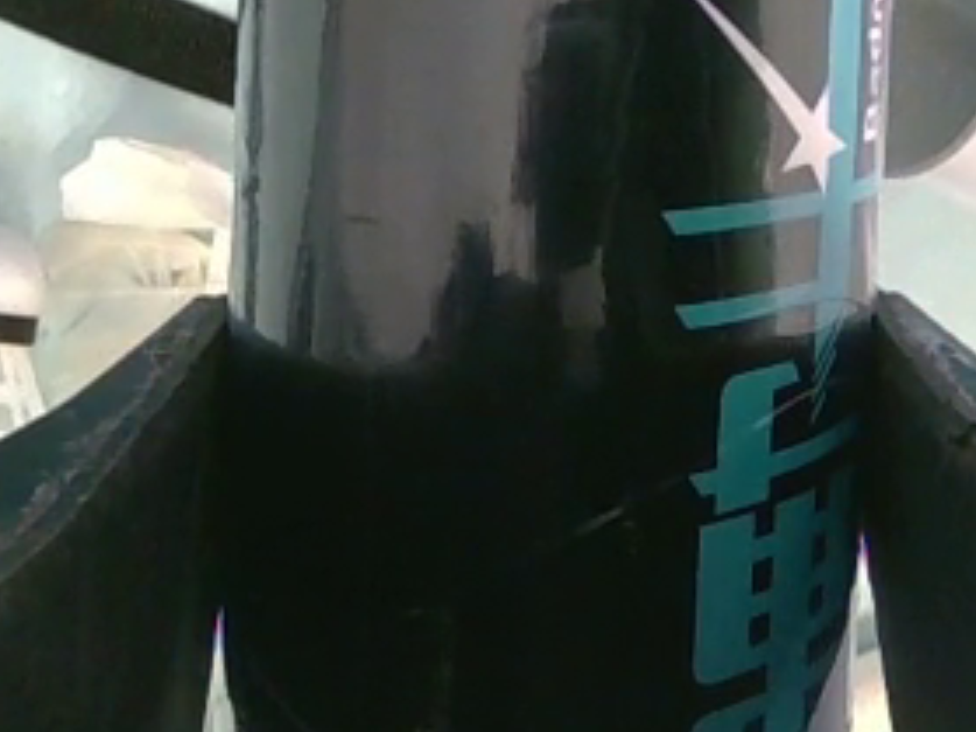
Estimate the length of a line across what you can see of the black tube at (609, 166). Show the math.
Real size ≈ 5.9 cm
Edge pixels: (241, 151), (877, 177)
Apparent size = √((877 - 241)² + (177 - 151)²) = 637 px
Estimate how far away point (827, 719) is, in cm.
12.8
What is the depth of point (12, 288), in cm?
27.0
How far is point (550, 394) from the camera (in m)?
0.112
